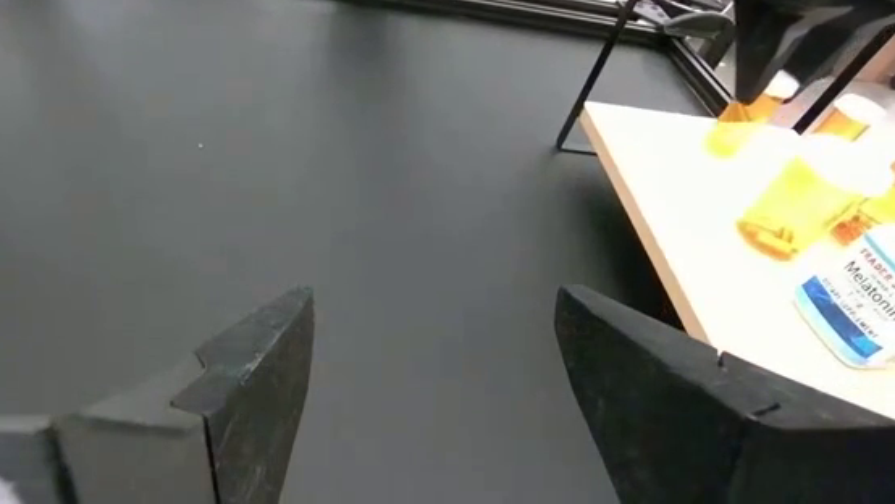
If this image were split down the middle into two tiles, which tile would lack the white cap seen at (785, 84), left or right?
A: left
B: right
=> A: left
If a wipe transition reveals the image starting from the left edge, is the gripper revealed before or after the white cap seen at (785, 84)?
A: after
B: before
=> B: before
